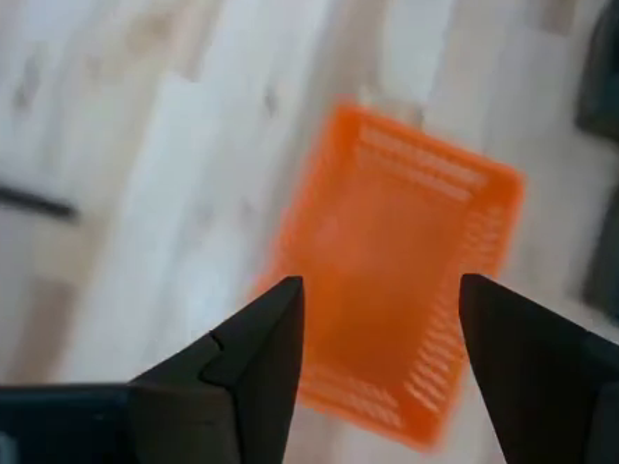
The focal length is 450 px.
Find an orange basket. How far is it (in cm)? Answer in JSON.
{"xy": [402, 213], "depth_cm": 29.2}
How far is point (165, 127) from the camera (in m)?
0.294
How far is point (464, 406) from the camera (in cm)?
27.6
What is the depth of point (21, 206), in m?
0.281
